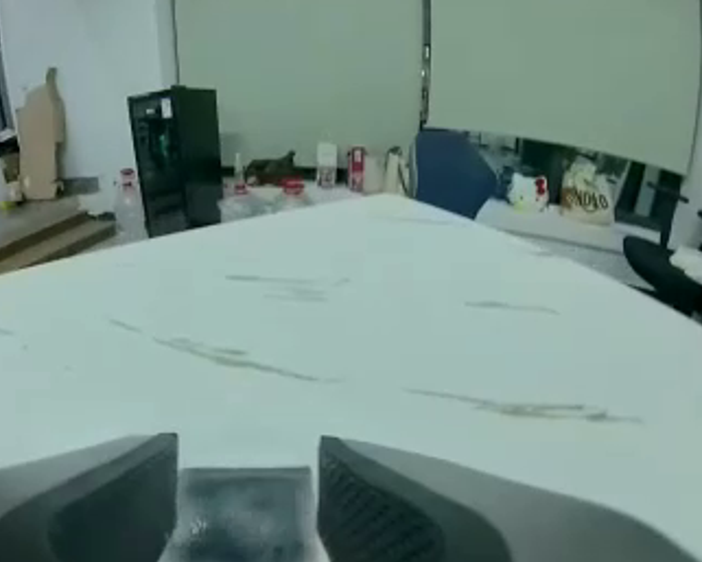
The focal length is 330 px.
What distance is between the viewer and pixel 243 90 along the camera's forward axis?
2132mm

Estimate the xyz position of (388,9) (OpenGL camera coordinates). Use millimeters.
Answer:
(325, 1647, -1757)

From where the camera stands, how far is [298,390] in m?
0.20

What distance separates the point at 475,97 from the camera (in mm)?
1910

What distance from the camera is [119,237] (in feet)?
7.17

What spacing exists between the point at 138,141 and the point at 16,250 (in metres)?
1.40

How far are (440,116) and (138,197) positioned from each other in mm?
2063

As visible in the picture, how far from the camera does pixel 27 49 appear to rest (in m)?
1.91

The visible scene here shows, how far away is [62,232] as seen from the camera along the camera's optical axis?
2.11m

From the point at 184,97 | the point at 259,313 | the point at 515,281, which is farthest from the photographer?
the point at 184,97

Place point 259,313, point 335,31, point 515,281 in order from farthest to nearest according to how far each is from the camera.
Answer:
1. point 335,31
2. point 515,281
3. point 259,313

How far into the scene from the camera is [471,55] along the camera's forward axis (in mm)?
1801

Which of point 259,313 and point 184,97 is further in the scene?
point 184,97

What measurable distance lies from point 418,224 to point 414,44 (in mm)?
1943

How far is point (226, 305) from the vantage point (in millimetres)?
274

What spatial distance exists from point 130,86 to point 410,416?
3.07 m

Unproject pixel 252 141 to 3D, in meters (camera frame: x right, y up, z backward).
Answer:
(-0.699, 1.064, -2.294)

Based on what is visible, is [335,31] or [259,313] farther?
[335,31]

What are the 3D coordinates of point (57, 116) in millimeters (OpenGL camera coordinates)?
(-2727, 1658, -2173)

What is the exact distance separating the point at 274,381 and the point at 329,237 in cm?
24.9

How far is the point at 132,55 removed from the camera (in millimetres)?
1922

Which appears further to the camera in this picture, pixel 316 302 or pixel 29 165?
pixel 29 165

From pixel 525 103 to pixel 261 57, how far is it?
5.707ft
